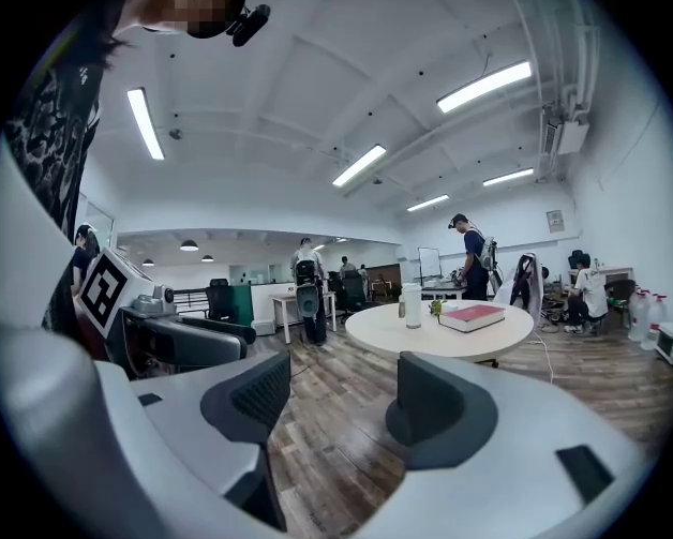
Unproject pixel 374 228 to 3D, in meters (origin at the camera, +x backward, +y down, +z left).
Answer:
(-5.145, -1.336, -1.241)

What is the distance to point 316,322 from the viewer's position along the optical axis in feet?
8.259

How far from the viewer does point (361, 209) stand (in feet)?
16.183

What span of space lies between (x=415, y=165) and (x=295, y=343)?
4618 mm

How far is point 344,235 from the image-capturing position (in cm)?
443.7

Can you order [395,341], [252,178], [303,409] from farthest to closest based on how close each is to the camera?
[252,178] → [303,409] → [395,341]

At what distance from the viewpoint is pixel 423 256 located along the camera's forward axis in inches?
178.78

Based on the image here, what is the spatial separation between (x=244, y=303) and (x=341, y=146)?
367.4cm

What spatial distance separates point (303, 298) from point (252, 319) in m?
1.430

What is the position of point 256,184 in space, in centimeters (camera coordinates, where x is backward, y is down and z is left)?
(-327.9, -194.2, 183.0)

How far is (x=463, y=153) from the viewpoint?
2617 millimetres

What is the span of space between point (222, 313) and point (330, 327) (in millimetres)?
2092

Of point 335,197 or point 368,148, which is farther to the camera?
point 335,197

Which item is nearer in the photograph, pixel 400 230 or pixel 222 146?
pixel 222 146

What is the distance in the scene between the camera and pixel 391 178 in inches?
151.17

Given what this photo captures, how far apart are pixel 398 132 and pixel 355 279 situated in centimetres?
308.2

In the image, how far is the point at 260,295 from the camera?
314.1 cm

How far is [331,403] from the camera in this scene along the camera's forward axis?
1090 millimetres

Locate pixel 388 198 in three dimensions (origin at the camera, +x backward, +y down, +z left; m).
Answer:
(-4.925, -2.318, -1.688)

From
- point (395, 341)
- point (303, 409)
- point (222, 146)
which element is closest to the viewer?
point (395, 341)

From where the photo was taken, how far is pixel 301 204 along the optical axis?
3.842 m

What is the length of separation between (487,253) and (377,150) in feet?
6.787

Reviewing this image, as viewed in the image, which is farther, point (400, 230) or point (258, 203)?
point (400, 230)
